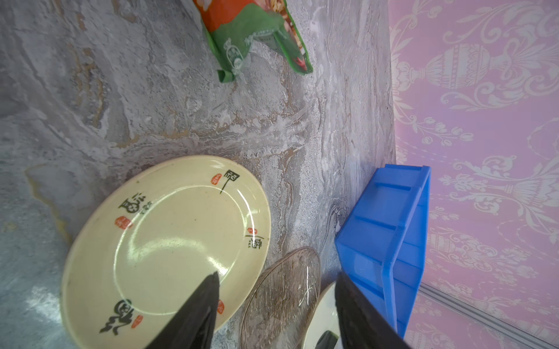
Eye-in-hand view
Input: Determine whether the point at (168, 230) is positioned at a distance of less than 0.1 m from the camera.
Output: No.
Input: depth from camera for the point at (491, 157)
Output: Roughly 0.448 m.
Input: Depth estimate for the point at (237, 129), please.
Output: Roughly 0.186 m.
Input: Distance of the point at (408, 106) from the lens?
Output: Roughly 0.494 m.
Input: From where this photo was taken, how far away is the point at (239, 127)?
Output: Roughly 0.187 m.
